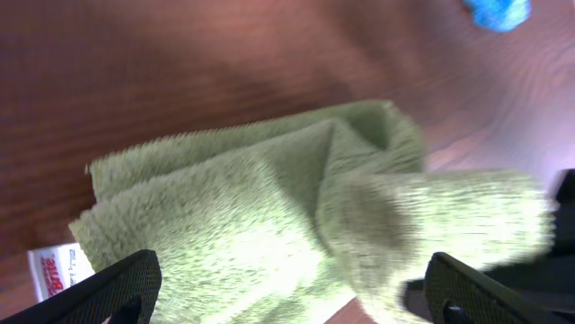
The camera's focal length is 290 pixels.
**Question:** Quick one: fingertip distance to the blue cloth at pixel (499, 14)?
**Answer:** approx. 37.4 cm

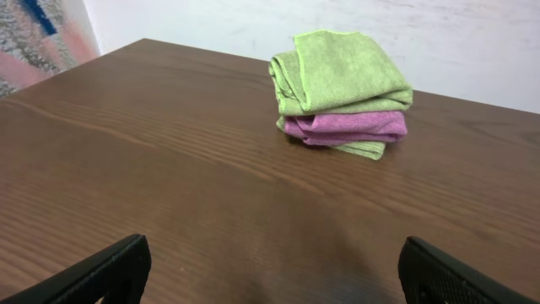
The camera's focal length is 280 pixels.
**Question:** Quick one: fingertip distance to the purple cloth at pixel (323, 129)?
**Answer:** approx. 24.2 cm

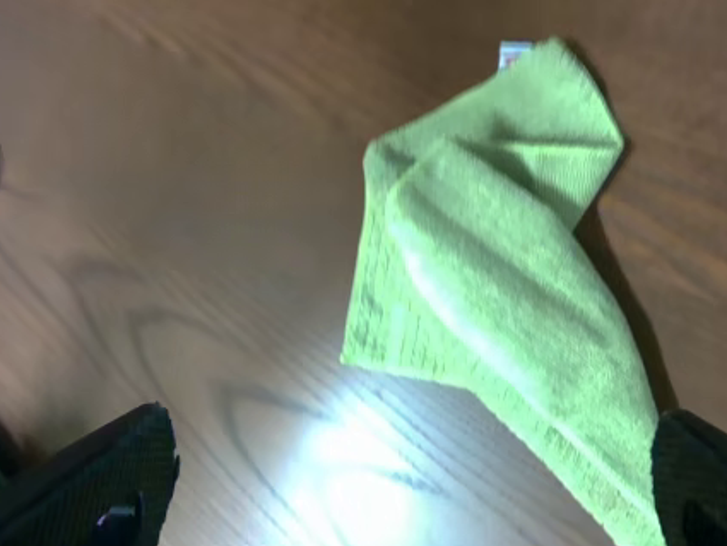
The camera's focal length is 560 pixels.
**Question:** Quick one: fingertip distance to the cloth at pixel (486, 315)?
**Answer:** approx. 22.1 cm

